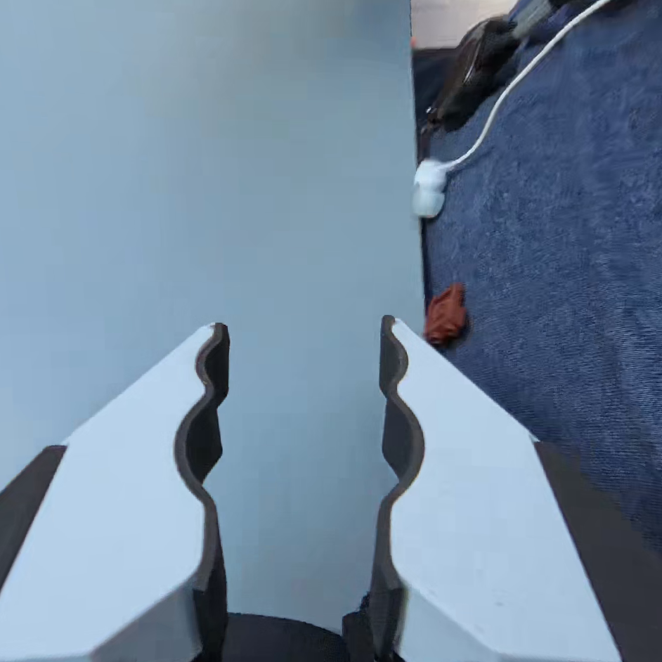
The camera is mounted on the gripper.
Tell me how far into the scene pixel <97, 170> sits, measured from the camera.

23.6 cm

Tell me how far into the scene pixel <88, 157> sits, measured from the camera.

23.8 cm

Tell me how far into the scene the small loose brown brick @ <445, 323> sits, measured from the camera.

20.9 cm

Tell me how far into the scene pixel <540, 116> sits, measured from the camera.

19.4 cm

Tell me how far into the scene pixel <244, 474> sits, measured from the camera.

19.3 cm

